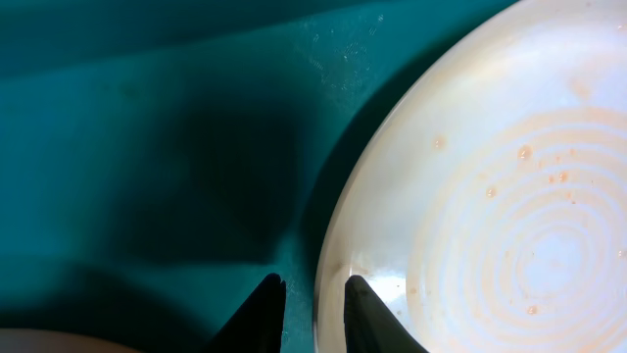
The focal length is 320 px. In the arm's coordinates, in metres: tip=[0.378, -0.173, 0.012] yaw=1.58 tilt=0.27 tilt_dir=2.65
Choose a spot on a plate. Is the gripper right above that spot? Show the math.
Plate: at (477, 226)
Going straight down, the gripper lands at: (306, 263)
Offset right in the image ≈ 0.060 m
Offset up in the image ≈ 0.013 m
Image right, in the arm's axes = (cos(yaw), sin(yaw)) = (cos(1.58), sin(1.58)) = (-0.009, 1.000)
Image up, in the arm's axes = (-sin(yaw), cos(yaw)) = (-1.000, -0.009)
Move = offset right * image right + offset up * image up = 0.060 * (-0.009, 1.000) + 0.013 * (-1.000, -0.009) = (-0.014, 0.060) m
Goal = tip + move = (0.378, -0.173) + (-0.014, 0.060) = (0.364, -0.113) m
Distance to move = sqrt((-0.014)^2 + 0.060^2) = 0.062 m
Lined up (within 0.02 m)? 0.062 >= 0.02, so no
